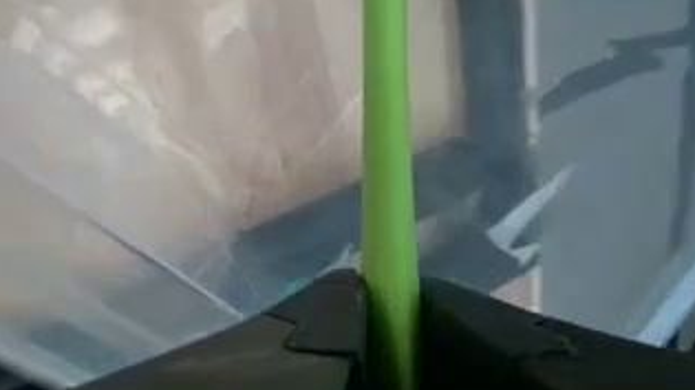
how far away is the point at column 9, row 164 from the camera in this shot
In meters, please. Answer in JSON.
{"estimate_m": 0.234}
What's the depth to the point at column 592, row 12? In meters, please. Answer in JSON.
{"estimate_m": 0.363}
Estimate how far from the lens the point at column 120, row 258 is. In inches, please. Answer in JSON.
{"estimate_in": 10.6}
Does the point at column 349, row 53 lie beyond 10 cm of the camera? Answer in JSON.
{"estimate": true}
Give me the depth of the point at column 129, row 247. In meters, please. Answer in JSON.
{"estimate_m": 0.269}
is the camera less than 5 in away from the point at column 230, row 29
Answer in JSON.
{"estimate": false}
